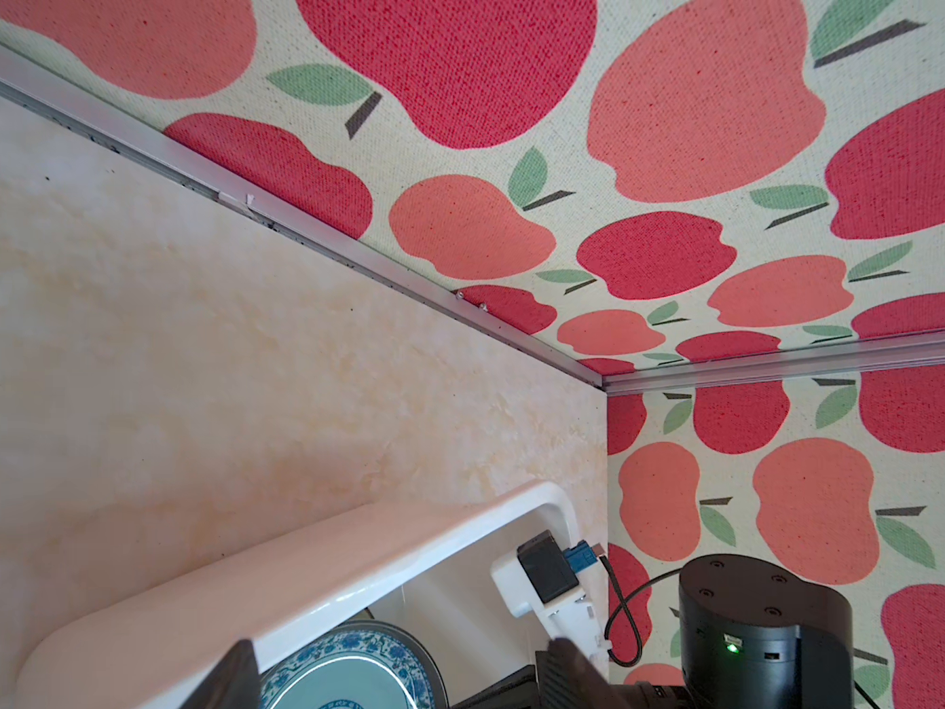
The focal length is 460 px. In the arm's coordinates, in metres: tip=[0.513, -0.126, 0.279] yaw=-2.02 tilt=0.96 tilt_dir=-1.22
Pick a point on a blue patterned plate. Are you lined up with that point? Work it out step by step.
Blue patterned plate: at (348, 697)
Where the gripper would land if it went straight down: (104, 539)
Error right in the picture ≈ 0.114 m
Error up in the picture ≈ -0.088 m
Picture right, in the arm's axes = (cos(yaw), sin(yaw)) = (cos(-2.02), sin(-2.02)) = (-0.434, -0.901)
Picture up, in the arm's axes = (-sin(yaw), cos(yaw)) = (0.901, -0.434)
Move = error right × picture right + error up × picture up = 0.114 × (-0.434, -0.901) + (-0.088) × (0.901, -0.434) = (-0.129, -0.065) m
Target = tip + move = (0.513, -0.126) + (-0.129, -0.065) = (0.384, -0.191) m
Distance to move = √((-0.129)² + (-0.065)²) = 0.144 m
Lined up (within 0.02 m)? 0.144 ≥ 0.02, so no
